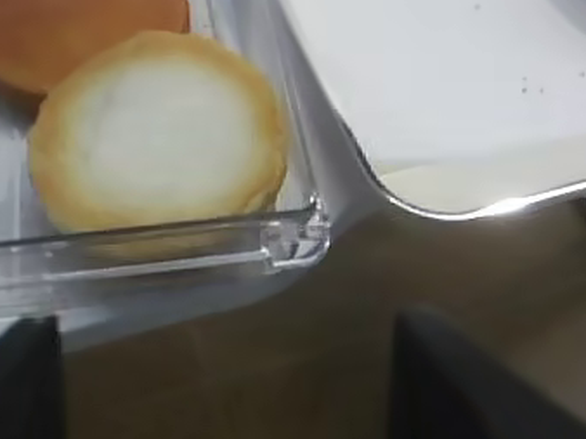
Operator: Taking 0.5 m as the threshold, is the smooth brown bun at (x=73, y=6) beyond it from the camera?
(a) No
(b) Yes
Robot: (a)
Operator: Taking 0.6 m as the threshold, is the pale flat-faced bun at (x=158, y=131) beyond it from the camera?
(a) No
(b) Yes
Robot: (a)
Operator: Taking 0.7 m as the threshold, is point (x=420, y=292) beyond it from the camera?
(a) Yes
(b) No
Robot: (a)
